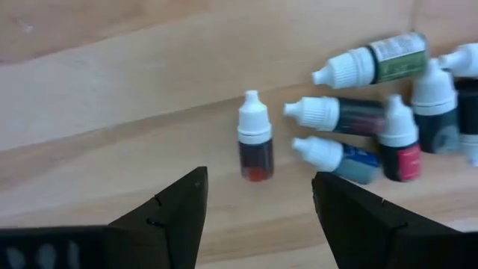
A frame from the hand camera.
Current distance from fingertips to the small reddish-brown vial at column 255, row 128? 2.6 centimetres
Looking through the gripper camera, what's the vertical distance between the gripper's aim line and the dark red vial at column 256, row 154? up 0.4 centimetres
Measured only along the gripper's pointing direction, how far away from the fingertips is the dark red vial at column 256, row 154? 1.9 centimetres
